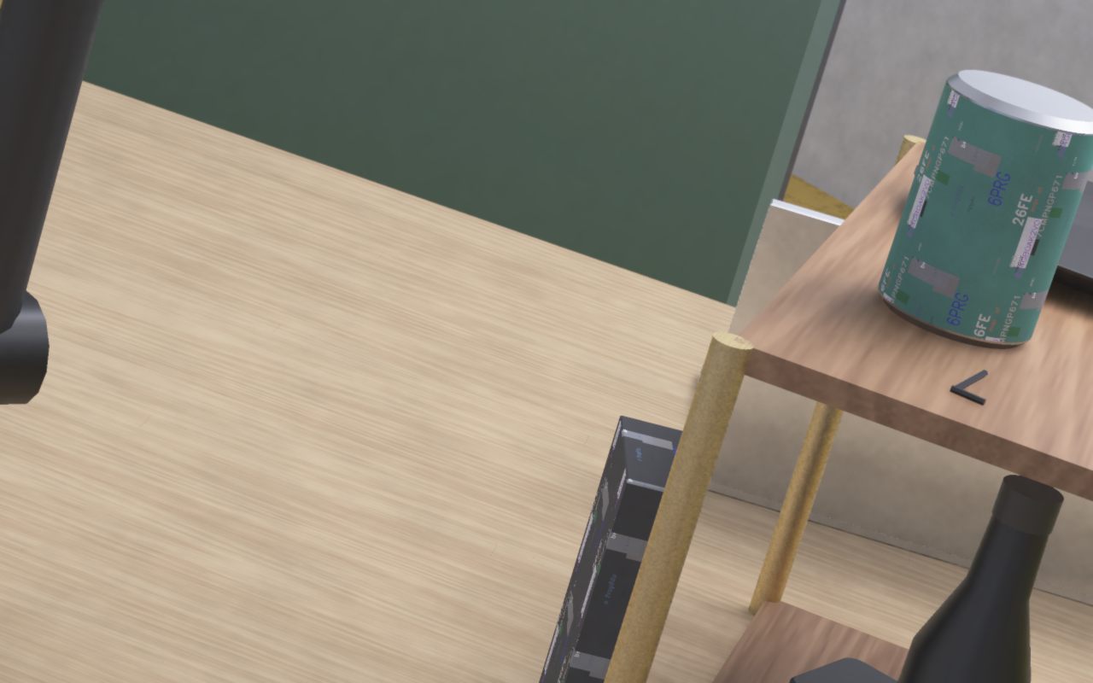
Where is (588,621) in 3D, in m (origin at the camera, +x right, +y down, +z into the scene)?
(0.021, 0.138, 1.327)

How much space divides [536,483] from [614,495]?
44.2 centimetres

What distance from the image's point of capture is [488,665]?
1501mm

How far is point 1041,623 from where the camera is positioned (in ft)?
5.862

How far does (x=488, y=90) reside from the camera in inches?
103.13

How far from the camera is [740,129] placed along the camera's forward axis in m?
2.565

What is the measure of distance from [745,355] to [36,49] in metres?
0.352

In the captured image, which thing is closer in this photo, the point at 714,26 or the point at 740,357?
the point at 740,357

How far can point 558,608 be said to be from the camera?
5.246 ft

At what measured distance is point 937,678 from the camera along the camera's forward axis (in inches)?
50.46

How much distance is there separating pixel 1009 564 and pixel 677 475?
220mm

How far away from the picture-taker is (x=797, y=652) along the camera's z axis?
5.257ft

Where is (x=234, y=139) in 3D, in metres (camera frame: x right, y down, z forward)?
(-0.270, -0.175, 2.327)

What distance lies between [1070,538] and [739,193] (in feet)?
2.726

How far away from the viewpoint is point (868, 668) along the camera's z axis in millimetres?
1588

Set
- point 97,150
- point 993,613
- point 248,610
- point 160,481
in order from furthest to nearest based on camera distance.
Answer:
point 97,150 → point 160,481 → point 248,610 → point 993,613

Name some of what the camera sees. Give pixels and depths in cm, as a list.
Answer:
- can [989,209]: 118.4 cm

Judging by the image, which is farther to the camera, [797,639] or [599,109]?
[599,109]
